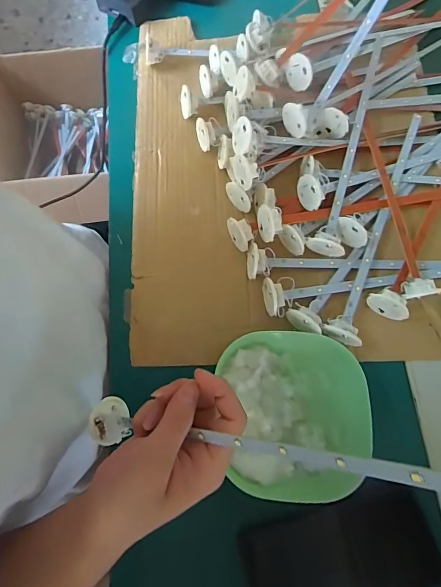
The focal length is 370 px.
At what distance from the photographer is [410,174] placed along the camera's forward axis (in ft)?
1.44

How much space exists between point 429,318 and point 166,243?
0.29m

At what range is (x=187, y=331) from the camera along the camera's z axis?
0.40m

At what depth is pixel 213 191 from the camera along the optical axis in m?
0.43

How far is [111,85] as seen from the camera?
0.47 m

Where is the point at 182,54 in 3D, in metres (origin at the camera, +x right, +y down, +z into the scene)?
(-0.052, -0.321, 0.450)

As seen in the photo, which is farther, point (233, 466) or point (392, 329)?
point (392, 329)

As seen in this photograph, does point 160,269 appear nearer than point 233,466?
No

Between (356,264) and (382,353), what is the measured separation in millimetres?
95

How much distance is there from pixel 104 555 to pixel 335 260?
1.066ft

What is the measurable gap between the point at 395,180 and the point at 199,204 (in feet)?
0.75

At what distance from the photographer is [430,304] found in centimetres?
41.6

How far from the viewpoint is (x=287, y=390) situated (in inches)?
15.50

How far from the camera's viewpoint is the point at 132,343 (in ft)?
1.32

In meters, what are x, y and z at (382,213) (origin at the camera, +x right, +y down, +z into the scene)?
(0.177, -0.096, 0.420)

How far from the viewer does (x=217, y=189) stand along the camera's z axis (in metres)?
0.43

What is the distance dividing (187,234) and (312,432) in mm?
239

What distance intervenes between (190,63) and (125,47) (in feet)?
0.33

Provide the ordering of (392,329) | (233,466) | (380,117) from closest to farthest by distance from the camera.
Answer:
(233,466) < (392,329) < (380,117)

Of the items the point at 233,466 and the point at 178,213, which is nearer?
the point at 233,466

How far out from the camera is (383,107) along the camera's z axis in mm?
451

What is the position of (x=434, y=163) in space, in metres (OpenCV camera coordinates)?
(0.254, -0.164, 0.450)

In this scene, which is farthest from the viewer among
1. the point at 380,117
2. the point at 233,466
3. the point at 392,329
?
the point at 380,117
